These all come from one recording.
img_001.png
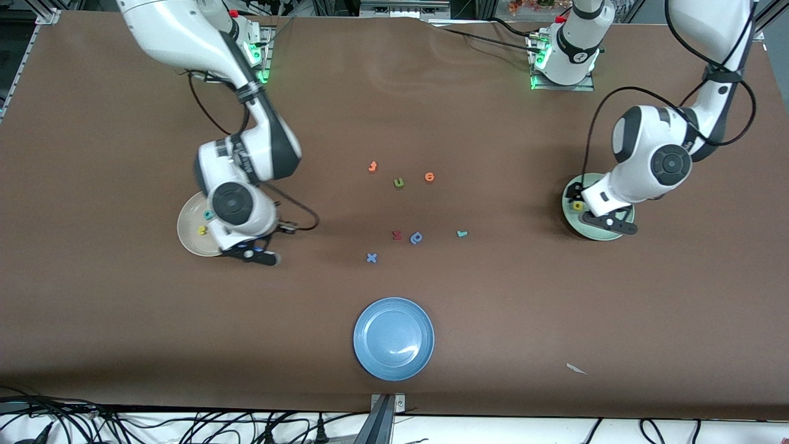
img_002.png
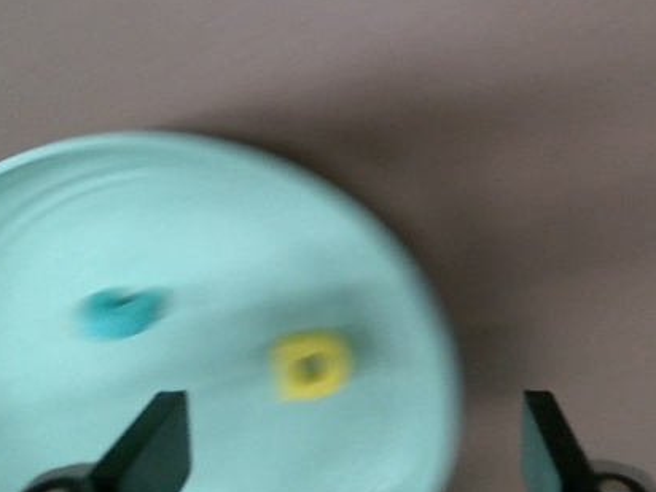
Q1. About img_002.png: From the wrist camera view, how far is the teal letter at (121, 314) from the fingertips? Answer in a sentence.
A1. The teal letter at (121, 314) sits 10.3 cm from the gripper's fingertips.

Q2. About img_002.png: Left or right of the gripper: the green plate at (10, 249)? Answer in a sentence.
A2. The green plate at (10, 249) is positioned to the gripper's left.

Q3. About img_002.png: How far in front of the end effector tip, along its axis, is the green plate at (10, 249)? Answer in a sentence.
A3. Ignoring sideways offset, the green plate at (10, 249) is ahead of the fingertips along the gripper's pointing direction by 5.1 cm.

